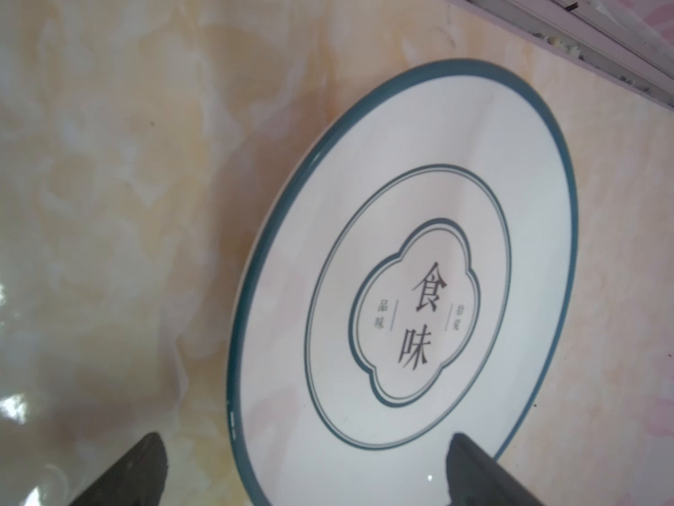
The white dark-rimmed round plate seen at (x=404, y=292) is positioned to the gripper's right.
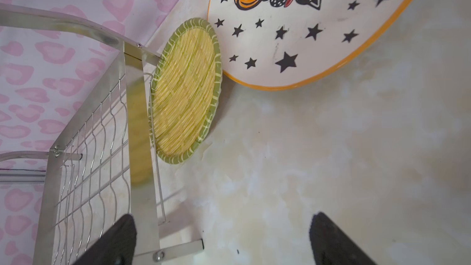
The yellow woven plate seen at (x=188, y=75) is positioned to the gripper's left.
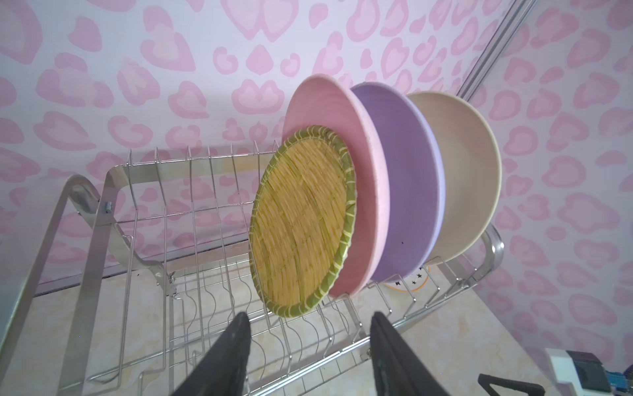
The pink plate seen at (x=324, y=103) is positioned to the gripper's right.
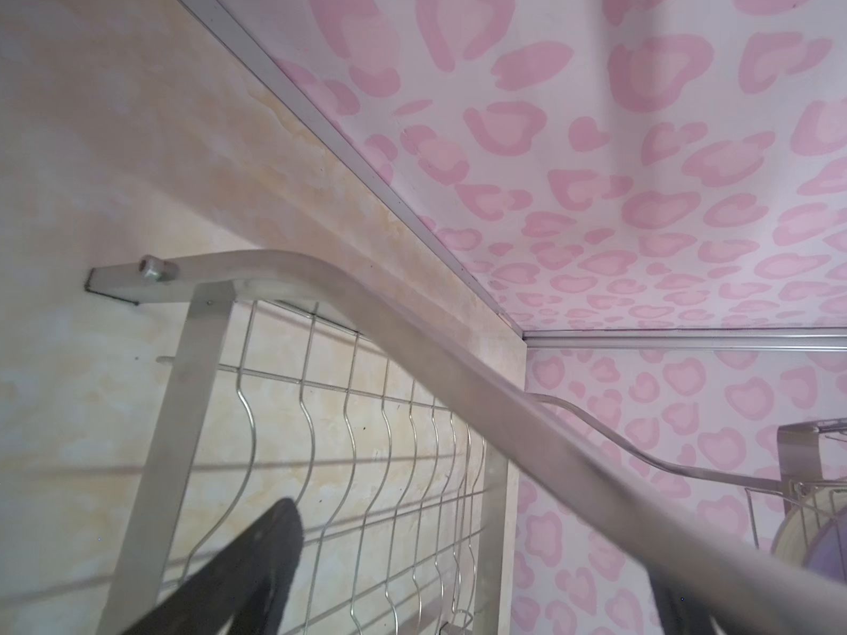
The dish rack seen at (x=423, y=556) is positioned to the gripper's left.
